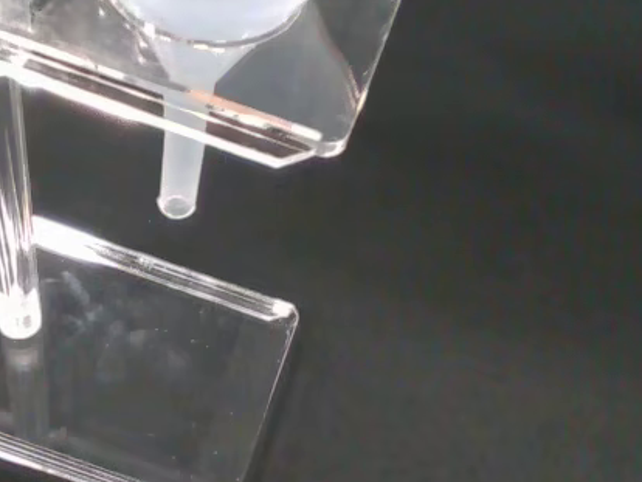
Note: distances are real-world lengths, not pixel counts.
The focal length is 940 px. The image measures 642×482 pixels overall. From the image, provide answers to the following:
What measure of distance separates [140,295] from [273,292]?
0.180ft

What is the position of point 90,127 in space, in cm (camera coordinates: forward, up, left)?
(42.4, 5.1, 10.4)

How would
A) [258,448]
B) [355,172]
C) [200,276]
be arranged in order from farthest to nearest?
[355,172] > [200,276] > [258,448]

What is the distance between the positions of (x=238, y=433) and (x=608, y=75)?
28.9cm

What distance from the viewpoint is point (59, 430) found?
0.337 m

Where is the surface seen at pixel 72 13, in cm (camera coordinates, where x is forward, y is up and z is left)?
(19.6, 4.7, 5.2)

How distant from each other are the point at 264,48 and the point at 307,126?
0.023 m

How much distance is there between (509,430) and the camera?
37.4 cm

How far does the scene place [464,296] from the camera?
40.8 cm

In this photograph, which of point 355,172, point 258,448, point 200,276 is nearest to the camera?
point 258,448

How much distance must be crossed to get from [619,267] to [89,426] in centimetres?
24.3

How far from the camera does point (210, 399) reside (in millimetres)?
356

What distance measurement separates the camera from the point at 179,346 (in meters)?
0.367

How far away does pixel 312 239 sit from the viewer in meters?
0.411

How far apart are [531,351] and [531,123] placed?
0.437 feet

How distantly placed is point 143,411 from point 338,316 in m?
0.090

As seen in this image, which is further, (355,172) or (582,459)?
(355,172)

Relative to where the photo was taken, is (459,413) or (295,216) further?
(295,216)

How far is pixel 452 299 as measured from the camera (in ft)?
1.331

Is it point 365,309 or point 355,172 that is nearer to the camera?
point 365,309

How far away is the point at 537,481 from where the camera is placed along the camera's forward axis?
363 mm

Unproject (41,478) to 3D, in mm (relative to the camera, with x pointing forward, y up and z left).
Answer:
(326, -83, 98)

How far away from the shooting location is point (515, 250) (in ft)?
1.406
